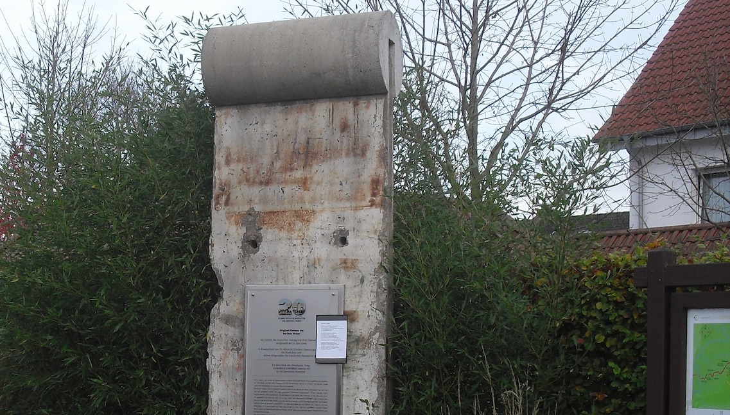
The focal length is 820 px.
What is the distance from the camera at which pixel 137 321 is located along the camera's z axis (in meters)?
6.46

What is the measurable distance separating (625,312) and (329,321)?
207cm

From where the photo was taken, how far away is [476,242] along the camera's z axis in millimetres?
5719

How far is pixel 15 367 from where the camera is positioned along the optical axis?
6.90 meters

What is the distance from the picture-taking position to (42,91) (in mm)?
7734

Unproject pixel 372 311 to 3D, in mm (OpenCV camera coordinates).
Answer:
(51, 752, 5949)

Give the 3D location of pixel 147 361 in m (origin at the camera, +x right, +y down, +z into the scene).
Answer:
(-1.74, 1.23, 6.57)

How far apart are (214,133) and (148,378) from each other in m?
2.04

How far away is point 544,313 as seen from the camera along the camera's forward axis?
18.1ft

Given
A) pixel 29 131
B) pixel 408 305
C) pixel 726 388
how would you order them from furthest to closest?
1. pixel 29 131
2. pixel 408 305
3. pixel 726 388

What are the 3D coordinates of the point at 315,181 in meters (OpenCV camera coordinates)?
(-0.38, -0.20, 6.26)

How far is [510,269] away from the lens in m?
5.82

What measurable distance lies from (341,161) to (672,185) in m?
7.34

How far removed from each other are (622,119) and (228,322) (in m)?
8.34

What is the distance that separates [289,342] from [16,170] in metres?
3.18

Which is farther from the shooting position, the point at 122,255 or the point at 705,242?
the point at 705,242

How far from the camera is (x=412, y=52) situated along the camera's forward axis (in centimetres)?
1141

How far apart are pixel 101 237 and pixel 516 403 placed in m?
3.45

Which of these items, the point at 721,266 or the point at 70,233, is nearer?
the point at 721,266

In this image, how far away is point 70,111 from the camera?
7.34 metres

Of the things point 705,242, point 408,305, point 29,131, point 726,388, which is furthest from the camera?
point 705,242

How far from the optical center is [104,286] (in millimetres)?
6430
